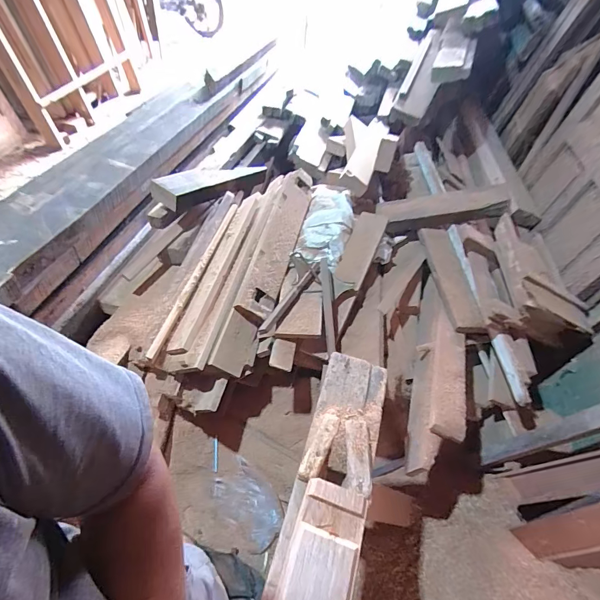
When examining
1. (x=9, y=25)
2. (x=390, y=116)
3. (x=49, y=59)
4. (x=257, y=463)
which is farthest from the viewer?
(x=49, y=59)

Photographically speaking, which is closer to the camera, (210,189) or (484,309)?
(484,309)

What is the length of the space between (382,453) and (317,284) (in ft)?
2.172

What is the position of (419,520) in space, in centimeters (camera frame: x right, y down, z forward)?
(34.6, 65.0, 100.7)

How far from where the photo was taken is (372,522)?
1.034 metres

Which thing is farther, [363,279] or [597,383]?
[363,279]

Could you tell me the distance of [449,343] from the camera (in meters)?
1.032

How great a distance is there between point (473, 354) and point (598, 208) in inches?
20.60

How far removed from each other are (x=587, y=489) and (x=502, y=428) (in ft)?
0.887

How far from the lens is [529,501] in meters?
0.919

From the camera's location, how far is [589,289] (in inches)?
39.32

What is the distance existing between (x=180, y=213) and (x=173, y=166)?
0.240 m

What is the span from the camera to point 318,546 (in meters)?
0.503

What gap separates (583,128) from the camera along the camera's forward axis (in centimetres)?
121.5

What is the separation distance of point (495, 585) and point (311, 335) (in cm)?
74.2

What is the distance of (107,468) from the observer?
232 mm

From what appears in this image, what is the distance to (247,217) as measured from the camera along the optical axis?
136.3cm

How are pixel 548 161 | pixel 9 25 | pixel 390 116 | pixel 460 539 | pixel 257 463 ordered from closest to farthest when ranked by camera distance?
pixel 460 539 < pixel 257 463 < pixel 548 161 < pixel 390 116 < pixel 9 25

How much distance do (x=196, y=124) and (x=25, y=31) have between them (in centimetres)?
120.3

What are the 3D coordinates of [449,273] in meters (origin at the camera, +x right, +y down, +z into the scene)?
(0.477, -0.076, 1.189)

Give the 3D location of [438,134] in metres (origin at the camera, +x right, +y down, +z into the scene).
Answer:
(0.583, -0.692, 1.627)

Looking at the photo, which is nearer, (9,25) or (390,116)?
(390,116)

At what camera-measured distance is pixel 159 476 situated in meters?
0.311
